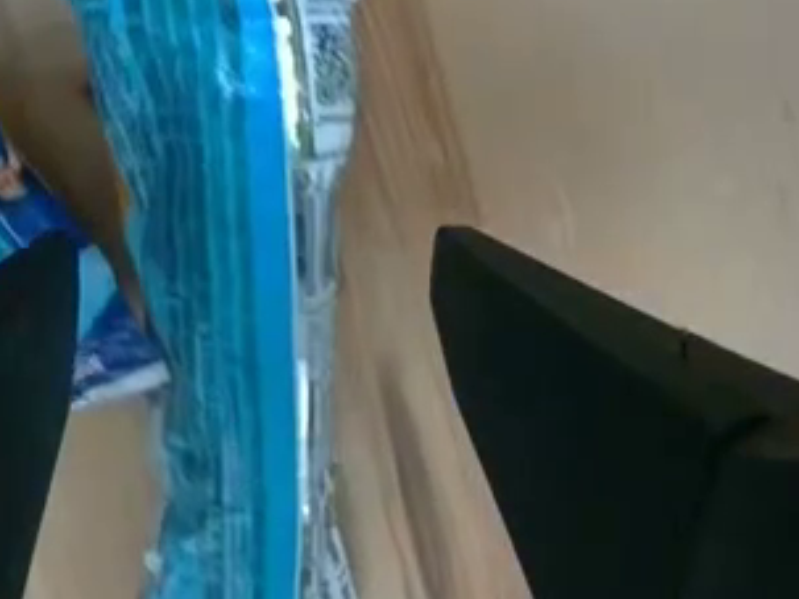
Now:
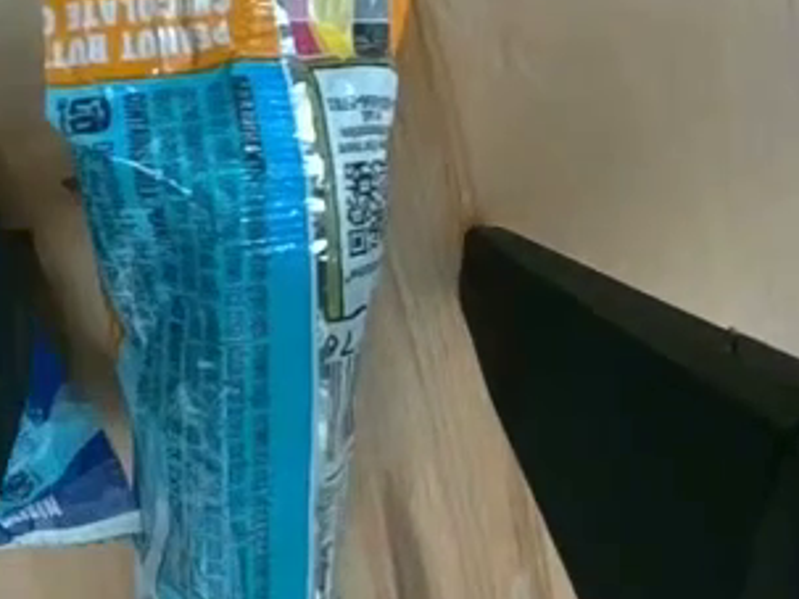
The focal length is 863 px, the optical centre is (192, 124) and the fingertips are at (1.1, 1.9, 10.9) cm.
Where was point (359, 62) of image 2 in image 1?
out of view
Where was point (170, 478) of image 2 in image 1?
[171, 317]
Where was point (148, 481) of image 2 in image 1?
[156, 324]
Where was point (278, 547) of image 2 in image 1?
[264, 370]
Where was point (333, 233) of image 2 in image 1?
[302, 81]
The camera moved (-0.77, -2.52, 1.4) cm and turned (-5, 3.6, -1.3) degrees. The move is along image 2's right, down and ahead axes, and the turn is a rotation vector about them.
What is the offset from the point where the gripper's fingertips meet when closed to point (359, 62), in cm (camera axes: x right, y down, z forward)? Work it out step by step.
In image 1: out of view, so can't triangulate
Depth ≈ 9.4 cm
Right of the camera = (x − centre x) × depth / focal length = (359 − 192) × 9.4 / 863 = 1.8 cm
Down from the camera = (y − centre y) × depth / focal length = (62 − 124) × 9.4 / 863 = -0.7 cm
Offset = (right, down, depth) − fingertips = (1.8, -0.7, 9.4) − (1.1, 1.9, 10.9) = (0.7, -2.6, -1.5) cm
Between the fingers? no
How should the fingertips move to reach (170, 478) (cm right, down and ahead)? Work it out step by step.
In image 1: (171, 317)
Lens distortion: small
With the camera's turn undone = (171, 317) rotated by (5, -3.6, 1.3) degrees = (114, 239)
Disparity in y = 239 − 478 = -239 px
Pixels from centre = 239 − 124 = 115 px
Depth = (focal length × move down − pixels from centre × move ahead) / disparity = (863 × (-2.52) − 115 × 1.4) / (-239) = (-2174.76 − 161) / (-239) = -2335.76 / (-239) = 9.8 cm
Right of the camera = (x − centre x) × depth / focal length = (170 − 192) × 9.8 / 863 = -0.2 cm
Down from the camera = (y − centre y) × depth / focal length = (478 − 124) × 9.8 / 863 = 4.0 cm
Offset = (right, down, depth) − fingertips = (-0.2, 4.0, 9.8) − (1.1, 1.9, 10.9) = (-1.3, 2.1, -1.1) cm
Between the fingers? maybe
